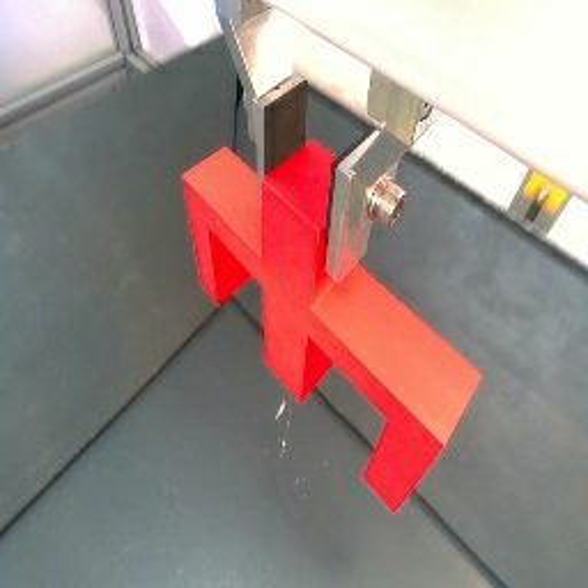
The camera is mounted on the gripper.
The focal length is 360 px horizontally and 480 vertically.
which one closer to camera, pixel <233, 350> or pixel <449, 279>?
Pixel <449, 279>, it seems.
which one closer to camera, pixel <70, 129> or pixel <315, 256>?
Pixel <315, 256>, it seems.
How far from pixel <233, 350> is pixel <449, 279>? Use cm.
I'd say 23.5 cm.
